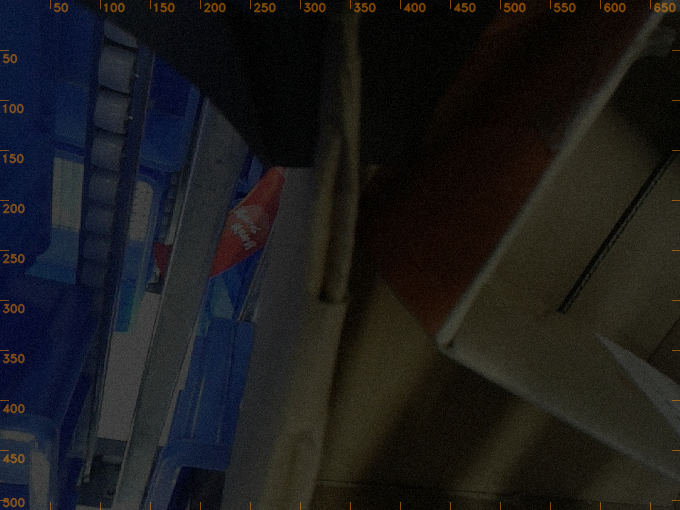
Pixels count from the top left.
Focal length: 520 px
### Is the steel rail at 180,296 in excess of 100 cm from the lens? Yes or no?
no

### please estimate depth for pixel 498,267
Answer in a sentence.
From the viewpoint of this photo, pixel 498,267 is 30.0 cm away.

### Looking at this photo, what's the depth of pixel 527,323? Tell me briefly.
From the lens, pixel 527,323 is about 24.0 cm away.

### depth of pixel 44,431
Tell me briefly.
The depth at pixel 44,431 is 37.4 cm.

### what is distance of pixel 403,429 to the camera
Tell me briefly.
The range from the camera to pixel 403,429 is 32.1 cm.

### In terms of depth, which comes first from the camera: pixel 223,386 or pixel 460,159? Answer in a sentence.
Between pixel 223,386 and pixel 460,159, the one closer to the camera is pixel 460,159.

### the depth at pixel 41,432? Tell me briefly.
The camera is separated from pixel 41,432 by 37.3 cm.

